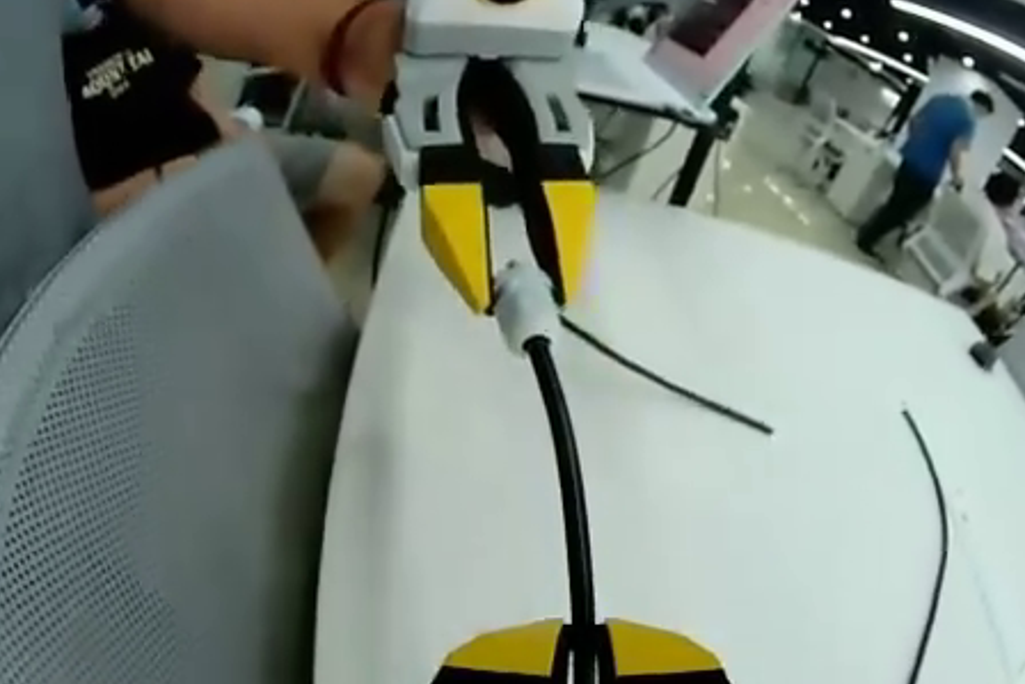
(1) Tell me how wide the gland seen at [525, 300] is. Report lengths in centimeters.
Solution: 1.9 cm
